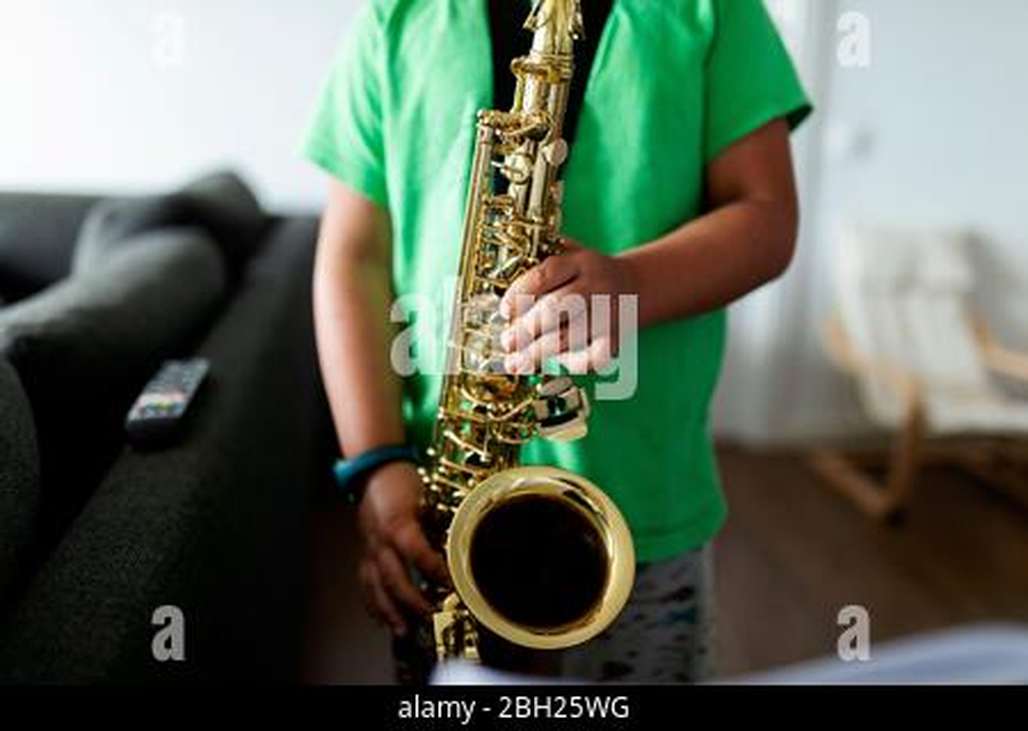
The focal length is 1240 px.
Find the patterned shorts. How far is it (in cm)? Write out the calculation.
Pixel: (656, 629)
Opposite edges: (588, 681), (711, 579)
Apparent span = sqrt((711 - 588)^2 + (681 - 579)^2) = 160 px
Actual span ≈ 13.3 cm
Depth = focal length * actual span / apparent span = 1240 * 13.3 / 160 = 103.1 cm
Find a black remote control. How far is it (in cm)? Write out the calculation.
Pixel: (165, 400)
Opposite edges: (133, 442), (199, 359)
Apparent span = sqrt((199 - 133)^2 + (442 - 359)^2) = 106 px
Actual span ≈ 9.7 cm
Depth = focal length * actual span / apparent span = 1240 * 9.7 / 106 = 113.5 cm
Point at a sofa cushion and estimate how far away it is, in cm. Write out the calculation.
Pixel: (177, 211)
Opposite edges: (81, 234), (261, 209)
Apparent span = sqrt((261 - 81)^2 + (234 - 209)^2) = 182 px
Actual span ≈ 27.0 cm
Depth = focal length * actual span / apparent span = 1240 * 27.0 / 182 = 184.0 cm
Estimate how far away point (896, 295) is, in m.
2.557
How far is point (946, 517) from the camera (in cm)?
233.8
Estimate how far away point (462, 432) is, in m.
1.014
